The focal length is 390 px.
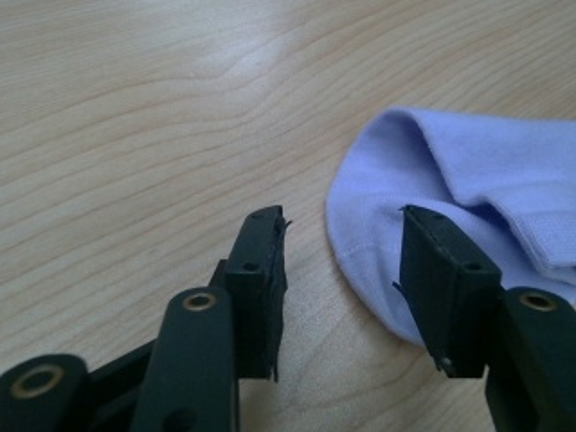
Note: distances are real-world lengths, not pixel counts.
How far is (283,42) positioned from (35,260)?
0.432 feet

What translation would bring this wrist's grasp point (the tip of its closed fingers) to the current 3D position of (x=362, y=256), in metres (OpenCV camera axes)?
(0.007, 0.004, -0.003)

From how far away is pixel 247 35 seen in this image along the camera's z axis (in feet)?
0.586

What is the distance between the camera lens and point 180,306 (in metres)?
0.068

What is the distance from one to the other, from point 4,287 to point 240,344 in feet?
0.256

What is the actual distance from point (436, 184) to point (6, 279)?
127 mm

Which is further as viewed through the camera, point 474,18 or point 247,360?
point 474,18

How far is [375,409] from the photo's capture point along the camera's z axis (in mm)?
98

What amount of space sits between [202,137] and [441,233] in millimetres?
95

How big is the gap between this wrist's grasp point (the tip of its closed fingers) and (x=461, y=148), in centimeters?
5.1

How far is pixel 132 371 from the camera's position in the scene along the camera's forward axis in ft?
0.222

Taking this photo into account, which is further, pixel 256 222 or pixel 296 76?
pixel 296 76

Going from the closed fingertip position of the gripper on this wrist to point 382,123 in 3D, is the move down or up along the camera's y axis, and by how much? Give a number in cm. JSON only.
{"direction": "up", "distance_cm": 3.7}

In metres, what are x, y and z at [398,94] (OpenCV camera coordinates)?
(0.047, -0.051, 0.163)

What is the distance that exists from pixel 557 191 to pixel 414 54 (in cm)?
10.4

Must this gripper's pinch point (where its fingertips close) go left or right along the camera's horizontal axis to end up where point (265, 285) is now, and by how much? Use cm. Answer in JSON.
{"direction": "left", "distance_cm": 1.8}

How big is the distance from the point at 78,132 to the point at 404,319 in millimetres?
127

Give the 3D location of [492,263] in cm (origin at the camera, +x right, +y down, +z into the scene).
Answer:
(3.7, 0.9, 6.9)

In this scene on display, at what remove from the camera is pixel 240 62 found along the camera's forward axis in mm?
168

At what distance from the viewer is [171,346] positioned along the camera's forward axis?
0.060 meters

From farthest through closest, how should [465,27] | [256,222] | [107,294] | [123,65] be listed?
[465,27] > [123,65] > [107,294] > [256,222]

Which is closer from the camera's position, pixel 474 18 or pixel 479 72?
pixel 479 72

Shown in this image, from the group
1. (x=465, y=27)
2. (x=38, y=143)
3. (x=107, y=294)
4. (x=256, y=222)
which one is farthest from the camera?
(x=465, y=27)

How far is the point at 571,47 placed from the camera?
19.0 centimetres

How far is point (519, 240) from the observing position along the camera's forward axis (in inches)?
4.30

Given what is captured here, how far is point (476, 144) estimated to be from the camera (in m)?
0.124

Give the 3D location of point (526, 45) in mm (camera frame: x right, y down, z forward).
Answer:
(119, -85, 188)
